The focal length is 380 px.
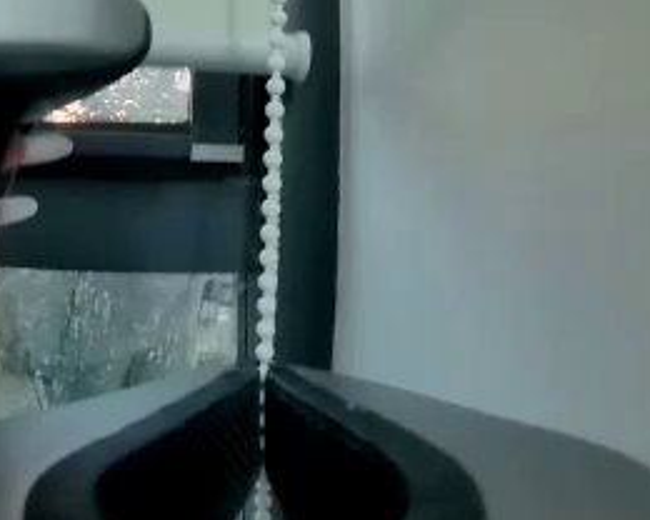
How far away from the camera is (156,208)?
219mm

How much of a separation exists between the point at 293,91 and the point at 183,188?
0.095 metres

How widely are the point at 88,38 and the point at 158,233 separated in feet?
0.559

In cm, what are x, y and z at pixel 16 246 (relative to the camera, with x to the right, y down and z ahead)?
(-19.7, -0.1, 19.7)

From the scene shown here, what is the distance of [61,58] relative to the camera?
0.061 meters

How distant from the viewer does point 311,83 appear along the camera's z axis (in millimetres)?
181

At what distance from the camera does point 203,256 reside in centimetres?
23.5

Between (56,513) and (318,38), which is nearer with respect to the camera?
(56,513)

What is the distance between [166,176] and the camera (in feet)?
0.705

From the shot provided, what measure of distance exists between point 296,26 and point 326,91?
0.039 metres

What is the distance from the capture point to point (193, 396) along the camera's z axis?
8.9 centimetres

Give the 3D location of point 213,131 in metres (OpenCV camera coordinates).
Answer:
(-0.064, -0.075, 0.204)

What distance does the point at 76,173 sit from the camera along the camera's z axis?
0.198m

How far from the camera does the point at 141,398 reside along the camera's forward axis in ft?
0.274

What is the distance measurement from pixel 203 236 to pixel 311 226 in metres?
0.078

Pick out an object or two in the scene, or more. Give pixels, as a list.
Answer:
- glass (26,323)
